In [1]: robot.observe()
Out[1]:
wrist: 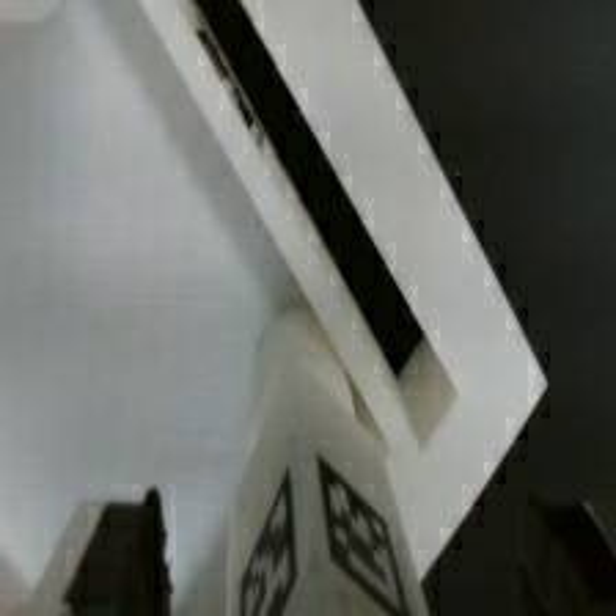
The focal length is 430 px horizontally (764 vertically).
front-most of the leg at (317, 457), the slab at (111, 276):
The leg
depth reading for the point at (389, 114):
113 mm
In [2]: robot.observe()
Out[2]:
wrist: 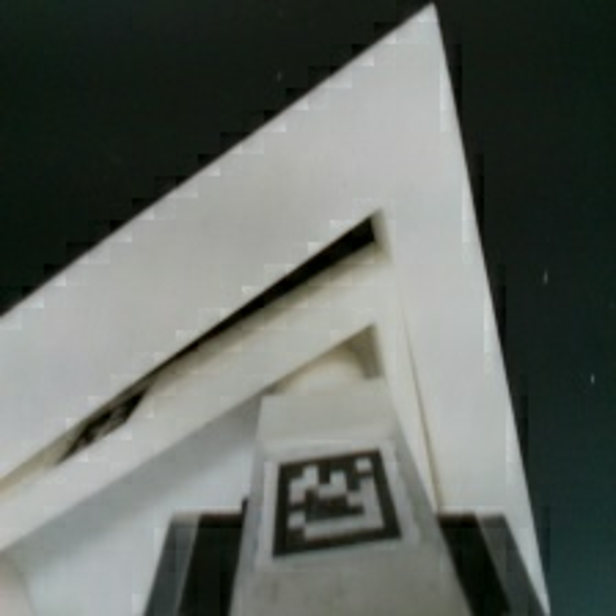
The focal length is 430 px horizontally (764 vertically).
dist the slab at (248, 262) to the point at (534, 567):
87 mm
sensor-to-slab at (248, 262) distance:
105 mm
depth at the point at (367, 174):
103 mm
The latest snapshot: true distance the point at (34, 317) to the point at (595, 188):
158 mm
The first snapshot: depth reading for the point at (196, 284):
144 mm
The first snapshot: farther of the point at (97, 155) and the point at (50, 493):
The point at (50, 493)
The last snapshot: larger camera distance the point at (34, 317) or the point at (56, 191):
The point at (56, 191)
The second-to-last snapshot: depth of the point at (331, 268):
127 mm
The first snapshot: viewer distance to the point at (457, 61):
139 mm
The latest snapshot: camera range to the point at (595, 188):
133 mm
